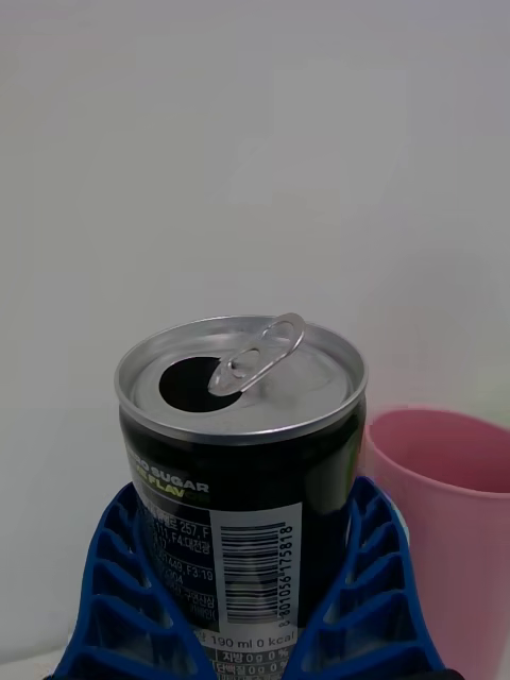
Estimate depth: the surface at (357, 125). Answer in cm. 37.8 cm.
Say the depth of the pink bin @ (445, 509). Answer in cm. It's roughly 32.5 cm from the lens.
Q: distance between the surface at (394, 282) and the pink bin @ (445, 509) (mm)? I'd say 216 mm.
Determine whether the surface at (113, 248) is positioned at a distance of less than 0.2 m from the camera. No.
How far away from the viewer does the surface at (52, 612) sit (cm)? That's 39.4 cm.
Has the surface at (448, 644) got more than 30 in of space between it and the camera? No.
